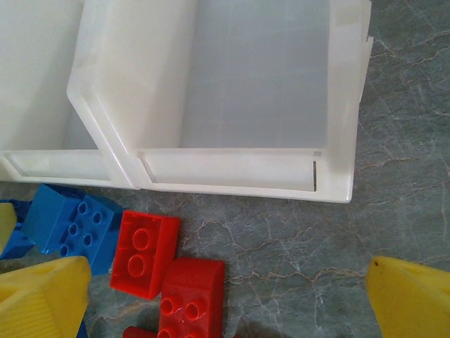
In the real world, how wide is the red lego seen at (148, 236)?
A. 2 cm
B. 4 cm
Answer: B. 4 cm
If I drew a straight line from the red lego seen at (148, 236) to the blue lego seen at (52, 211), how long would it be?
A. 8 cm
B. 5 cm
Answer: A. 8 cm
